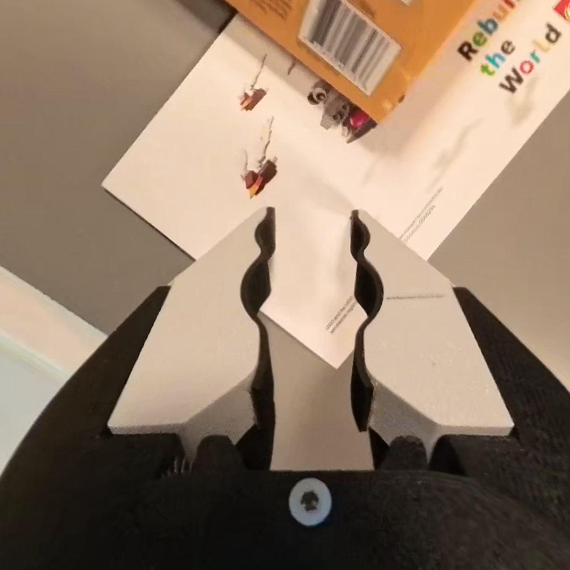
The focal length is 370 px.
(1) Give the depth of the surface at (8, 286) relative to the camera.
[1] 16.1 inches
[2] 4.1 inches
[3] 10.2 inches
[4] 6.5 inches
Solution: 4
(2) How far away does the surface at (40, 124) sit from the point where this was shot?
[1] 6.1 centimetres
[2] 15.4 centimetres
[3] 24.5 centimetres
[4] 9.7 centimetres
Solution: 2
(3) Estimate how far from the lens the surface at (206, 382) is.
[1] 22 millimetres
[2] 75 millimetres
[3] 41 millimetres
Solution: 2
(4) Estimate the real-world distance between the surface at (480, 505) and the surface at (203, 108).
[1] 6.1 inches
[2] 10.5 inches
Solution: 1
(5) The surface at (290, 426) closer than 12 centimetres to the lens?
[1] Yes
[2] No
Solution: 2
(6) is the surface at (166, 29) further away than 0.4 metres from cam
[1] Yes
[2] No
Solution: 2
